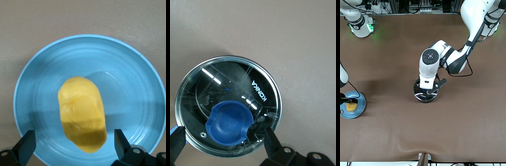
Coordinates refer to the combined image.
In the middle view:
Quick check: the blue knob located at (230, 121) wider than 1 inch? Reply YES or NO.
YES

